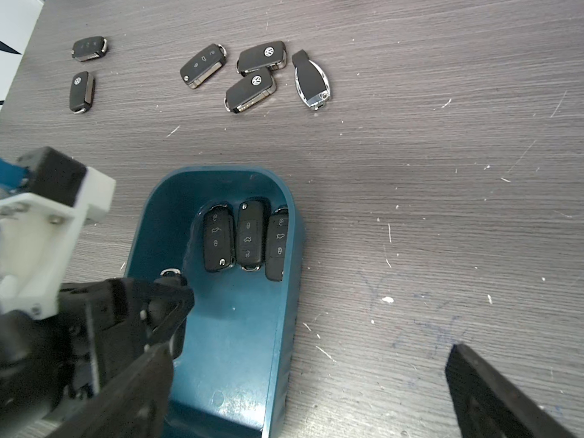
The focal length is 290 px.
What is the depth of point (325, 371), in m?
0.258
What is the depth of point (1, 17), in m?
0.585
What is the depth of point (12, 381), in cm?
13.6
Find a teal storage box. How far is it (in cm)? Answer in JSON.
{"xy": [232, 365], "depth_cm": 28.3}
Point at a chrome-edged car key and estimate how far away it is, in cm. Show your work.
Pixel: (311, 79)
Edge pixels: (296, 87), (323, 71)
Apparent span = √((323 − 296)² + (87 − 71)²) = 31 px
Actual span ≈ 3.5 cm
Depth = focal length × actual span ÷ apparent span = 290 × 3.5 ÷ 31 = 32.7 cm
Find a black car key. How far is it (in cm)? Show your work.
Pixel: (207, 61)
Edge pixels: (184, 81), (223, 48)
Apparent span = √((223 − 184)² + (81 − 48)²) = 51 px
Actual span ≈ 6.9 cm
Depth = focal length × actual span ÷ apparent span = 290 × 6.9 ÷ 51 = 39.2 cm
